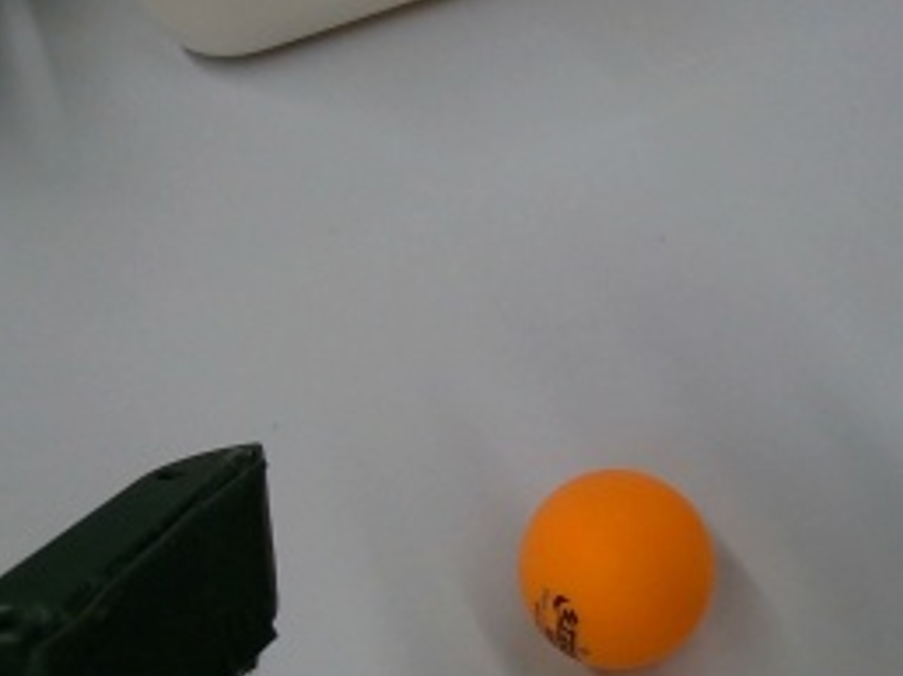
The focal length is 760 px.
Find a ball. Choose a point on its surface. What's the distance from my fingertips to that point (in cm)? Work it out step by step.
Where the fingertips would meet: at (625, 457), depth ≈ 11.2 cm
Ball: at (617, 569), depth ≈ 14.3 cm
Ahead = object depth − fingertip depth = 14.3 − 11.2 = 3.1 cm
Right of the fingertips ≈ 0.1 cm
Down from the fingertips ≈ 2.3 cm
Distance = √(ahead² + right² + down²) = √(3.1² + 0.1² + 2.3²) = 3.9 cm
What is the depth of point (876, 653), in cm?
16.6
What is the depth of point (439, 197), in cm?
25.1
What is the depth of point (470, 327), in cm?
22.1
